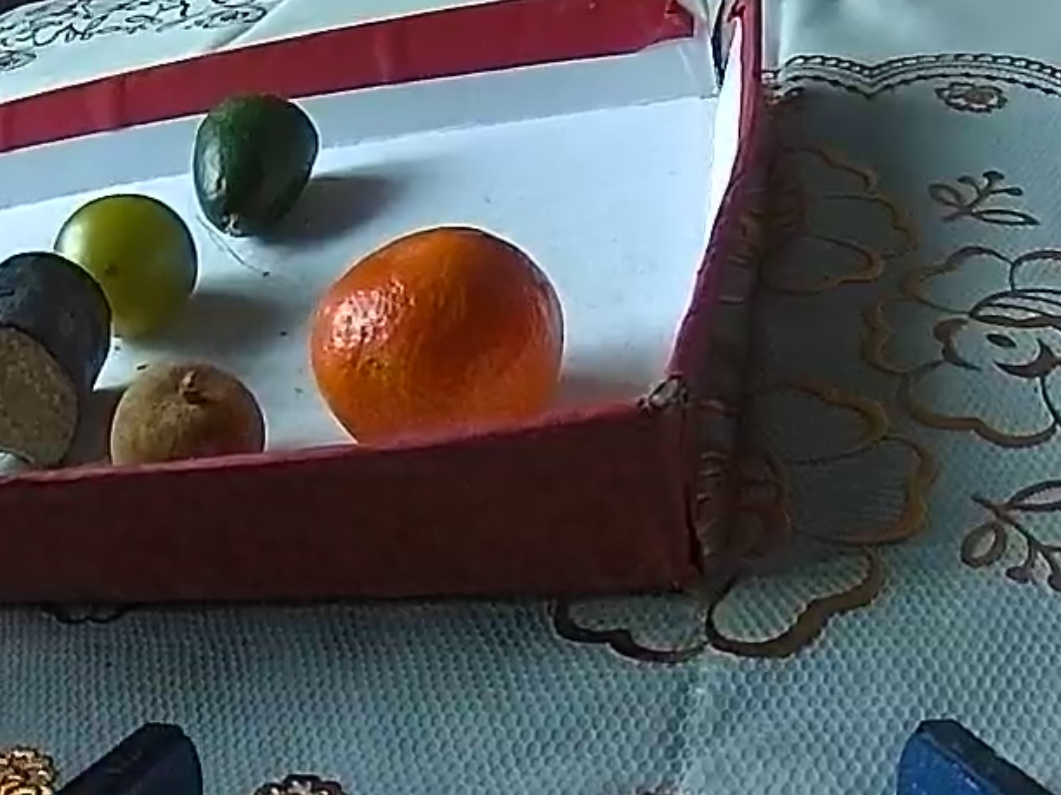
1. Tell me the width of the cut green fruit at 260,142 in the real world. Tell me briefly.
Approximately 3.0 cm.
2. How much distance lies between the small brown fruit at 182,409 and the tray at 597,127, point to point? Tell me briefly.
Around 15.5 cm.
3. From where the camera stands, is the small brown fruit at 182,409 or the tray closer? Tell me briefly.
It looks like the small brown fruit is nearer.
